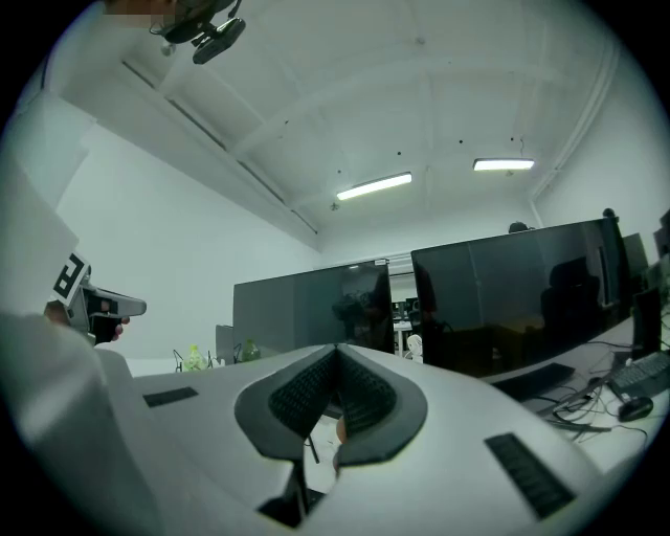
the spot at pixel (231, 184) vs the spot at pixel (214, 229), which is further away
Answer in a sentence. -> Between the spot at pixel (231, 184) and the spot at pixel (214, 229), the more distant from the lens is the spot at pixel (231, 184).
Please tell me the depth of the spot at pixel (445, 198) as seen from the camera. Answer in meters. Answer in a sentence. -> The distance between the lens and the spot at pixel (445, 198) is 2.93m.
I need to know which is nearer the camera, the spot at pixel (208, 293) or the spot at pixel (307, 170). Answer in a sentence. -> Between the spot at pixel (208, 293) and the spot at pixel (307, 170), the lens is nearest to the spot at pixel (208, 293).
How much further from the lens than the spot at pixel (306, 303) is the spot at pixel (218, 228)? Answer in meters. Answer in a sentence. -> The depth of the spot at pixel (218, 228) exceeds that of the spot at pixel (306, 303) by 1.26m.
